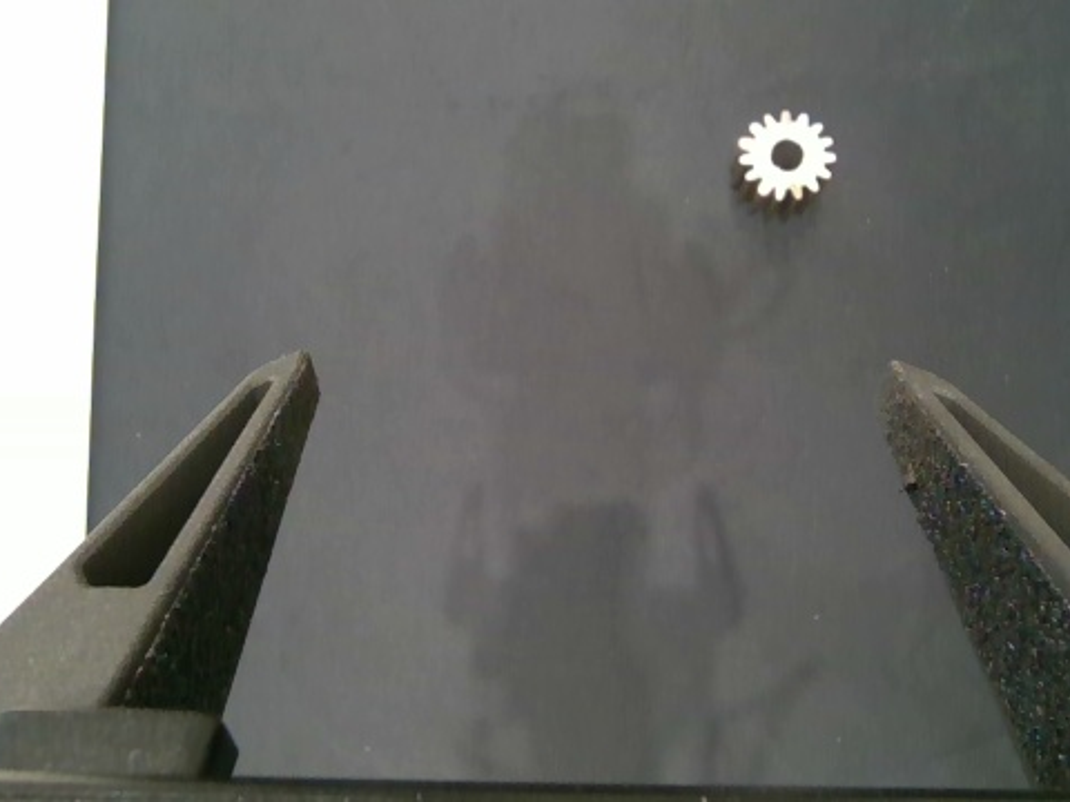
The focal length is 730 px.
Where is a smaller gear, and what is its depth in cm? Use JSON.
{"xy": [788, 157], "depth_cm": 33.5}
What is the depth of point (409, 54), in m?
0.373
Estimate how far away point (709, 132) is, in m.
0.355
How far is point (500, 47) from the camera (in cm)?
36.9
